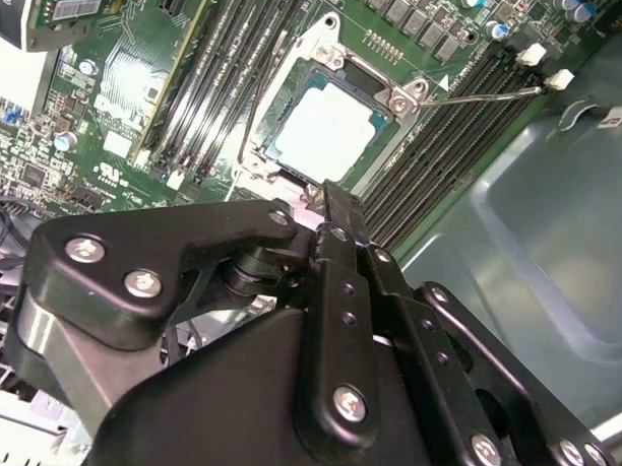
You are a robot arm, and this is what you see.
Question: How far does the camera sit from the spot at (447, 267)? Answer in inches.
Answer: About 9.0in.

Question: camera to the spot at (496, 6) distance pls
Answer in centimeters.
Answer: About 19.0cm.

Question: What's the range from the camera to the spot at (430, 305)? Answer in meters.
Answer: About 0.116m.

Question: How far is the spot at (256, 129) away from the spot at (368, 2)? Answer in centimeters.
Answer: About 8.3cm.

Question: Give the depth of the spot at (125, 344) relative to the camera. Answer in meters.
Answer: About 0.066m.

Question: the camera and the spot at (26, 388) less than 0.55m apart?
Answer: Yes.

